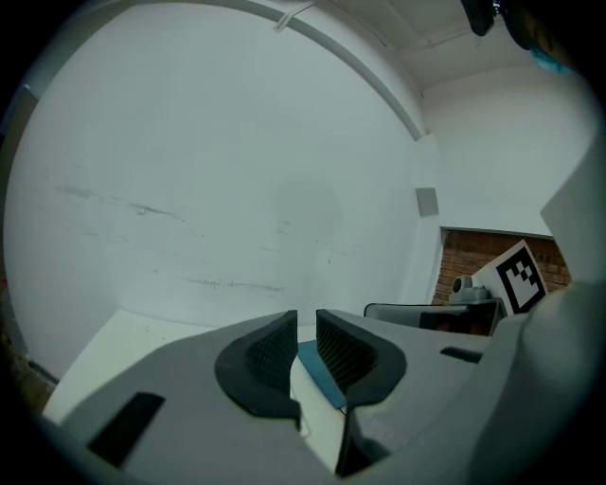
What is the depth value of point <380, 172>? Reply in plain English. Maybe 0.631 meters.
how far away is point <357, 249> from the camera in this shot
Reply in plain English. Depth: 0.590 meters.
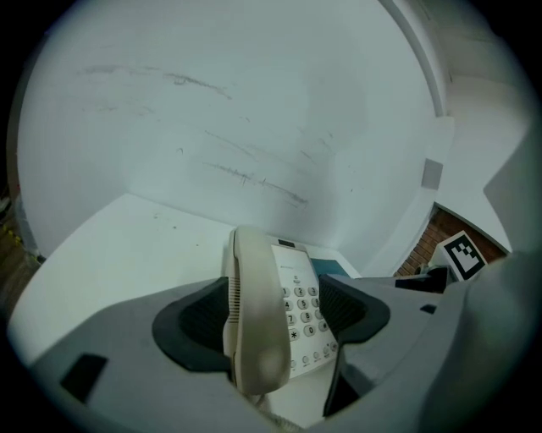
What is the depth value of point <221, 146>? Reply in plain English. Maybe 0.254 meters.
how far away is point <278, 251> from the camera in this shot
Reply in plain English. Depth: 0.216 meters.
